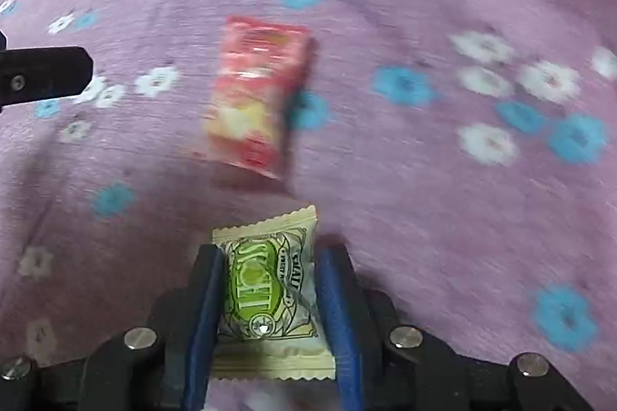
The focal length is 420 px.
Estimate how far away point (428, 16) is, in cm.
20.2
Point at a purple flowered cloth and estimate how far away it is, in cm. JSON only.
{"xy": [502, 159], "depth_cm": 14.3}
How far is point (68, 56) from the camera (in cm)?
13.7
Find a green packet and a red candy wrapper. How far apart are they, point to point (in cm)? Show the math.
Green packet: pixel (269, 330), depth ≈ 9.6 cm
Red candy wrapper: pixel (262, 62), depth ≈ 18.2 cm
Difference across the image ≈ 8.1 cm
Depth difference = 18.2 − 9.6 = 8.6 cm
Distance = √(difference across the image² + depth difference²) = √(8.1² + 8.6²) = 11.8 cm
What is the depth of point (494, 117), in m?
0.155
